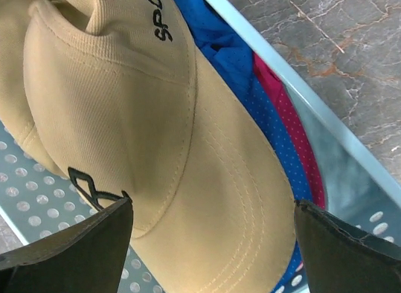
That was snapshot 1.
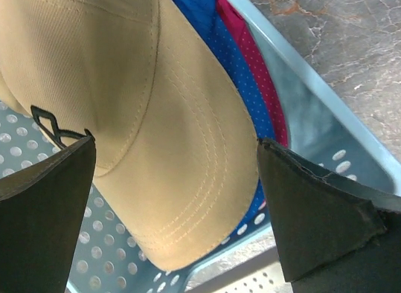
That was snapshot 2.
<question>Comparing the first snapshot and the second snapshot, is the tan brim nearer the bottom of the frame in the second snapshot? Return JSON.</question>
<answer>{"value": "no"}</answer>
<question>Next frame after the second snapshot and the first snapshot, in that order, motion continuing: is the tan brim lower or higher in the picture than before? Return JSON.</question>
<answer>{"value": "lower"}</answer>
